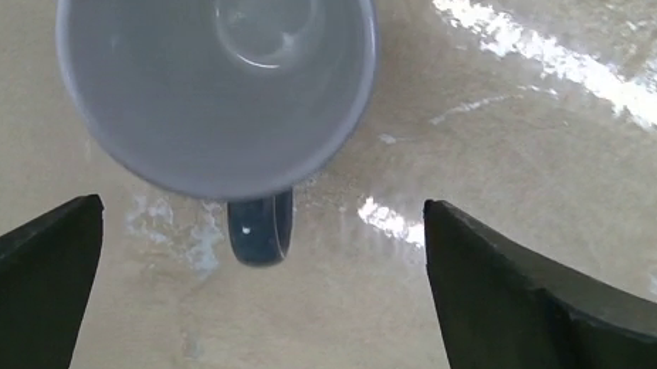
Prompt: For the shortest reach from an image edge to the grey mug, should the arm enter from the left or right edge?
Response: Left

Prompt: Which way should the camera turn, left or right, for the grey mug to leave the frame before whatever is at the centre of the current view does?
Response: Right

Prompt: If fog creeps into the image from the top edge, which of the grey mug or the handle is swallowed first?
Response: The grey mug

